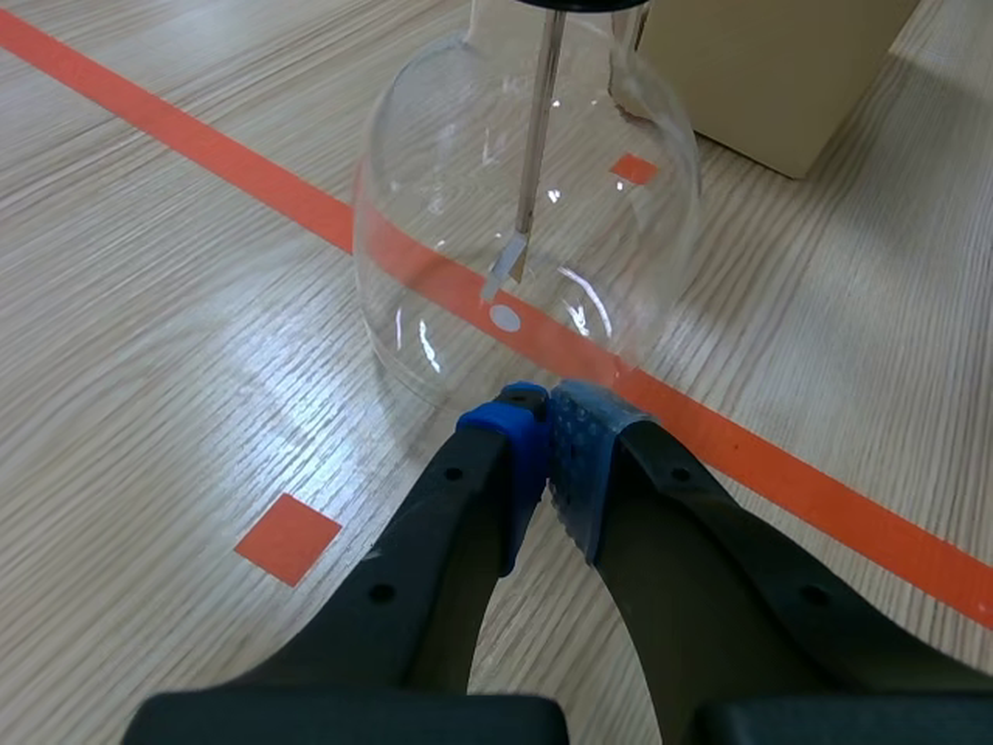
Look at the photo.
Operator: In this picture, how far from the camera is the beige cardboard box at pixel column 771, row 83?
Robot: roughly 0.261 metres
